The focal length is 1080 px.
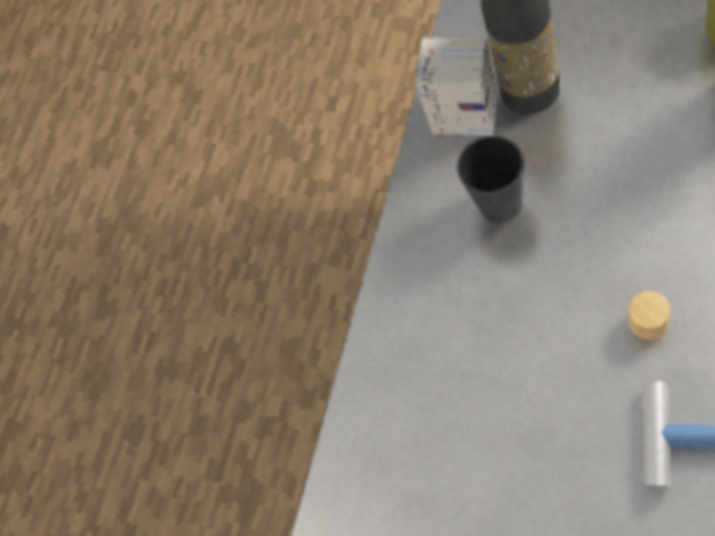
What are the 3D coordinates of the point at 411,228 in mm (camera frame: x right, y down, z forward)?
(66, -49, 1321)

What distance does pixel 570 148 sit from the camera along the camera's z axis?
1.31 m

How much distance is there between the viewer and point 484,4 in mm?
1192

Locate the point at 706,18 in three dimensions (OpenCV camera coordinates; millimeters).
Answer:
(427, -306, 1312)

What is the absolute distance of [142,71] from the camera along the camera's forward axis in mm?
2719

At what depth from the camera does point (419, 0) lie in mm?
2604

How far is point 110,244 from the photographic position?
8.304 ft

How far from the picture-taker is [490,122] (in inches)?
52.01

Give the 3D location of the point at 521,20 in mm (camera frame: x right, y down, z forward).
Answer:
(180, -271, 1177)

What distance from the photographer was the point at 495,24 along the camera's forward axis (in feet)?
3.91

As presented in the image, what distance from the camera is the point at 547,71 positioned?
1278mm

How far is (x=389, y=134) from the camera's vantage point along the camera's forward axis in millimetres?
2470
